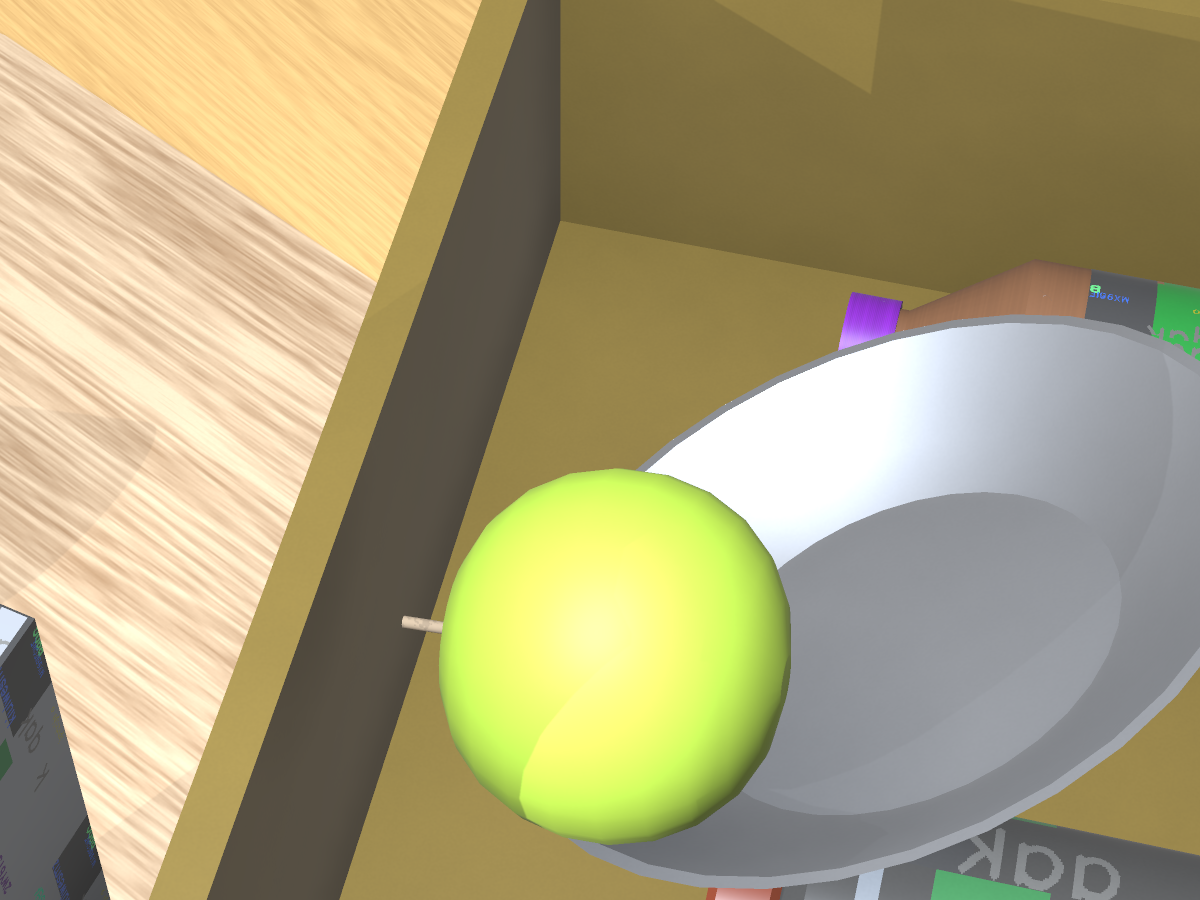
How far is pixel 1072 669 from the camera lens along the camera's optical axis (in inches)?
23.05

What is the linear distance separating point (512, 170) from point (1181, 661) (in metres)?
0.237

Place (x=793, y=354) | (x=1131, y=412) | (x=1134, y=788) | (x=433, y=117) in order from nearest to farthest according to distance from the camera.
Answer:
1. (x=1131, y=412)
2. (x=1134, y=788)
3. (x=793, y=354)
4. (x=433, y=117)

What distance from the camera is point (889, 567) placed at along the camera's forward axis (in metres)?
0.636

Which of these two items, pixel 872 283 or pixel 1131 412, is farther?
pixel 872 283

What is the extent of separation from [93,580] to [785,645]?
235 mm

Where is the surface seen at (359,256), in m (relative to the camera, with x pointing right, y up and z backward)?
(-0.067, 0.054, -0.793)

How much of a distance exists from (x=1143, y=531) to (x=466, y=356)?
179 mm

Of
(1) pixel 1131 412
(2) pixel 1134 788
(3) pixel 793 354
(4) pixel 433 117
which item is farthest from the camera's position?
(4) pixel 433 117

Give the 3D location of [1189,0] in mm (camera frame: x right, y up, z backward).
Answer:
(142, 109, -687)

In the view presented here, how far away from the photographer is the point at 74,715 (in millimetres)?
703

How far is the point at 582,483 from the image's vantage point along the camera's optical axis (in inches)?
22.00

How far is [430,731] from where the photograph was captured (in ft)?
2.289

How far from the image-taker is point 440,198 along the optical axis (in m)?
0.646

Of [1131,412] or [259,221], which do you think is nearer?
[1131,412]

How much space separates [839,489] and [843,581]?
2.9 cm

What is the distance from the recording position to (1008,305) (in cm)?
70.2

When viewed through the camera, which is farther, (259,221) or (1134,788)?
(259,221)

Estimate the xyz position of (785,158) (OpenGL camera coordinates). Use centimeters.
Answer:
(4.9, 7.7, -75.6)

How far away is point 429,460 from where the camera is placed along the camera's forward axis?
675 mm

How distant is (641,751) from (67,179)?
0.342m

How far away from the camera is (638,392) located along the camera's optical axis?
2.498 feet

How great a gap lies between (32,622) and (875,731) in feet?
0.635
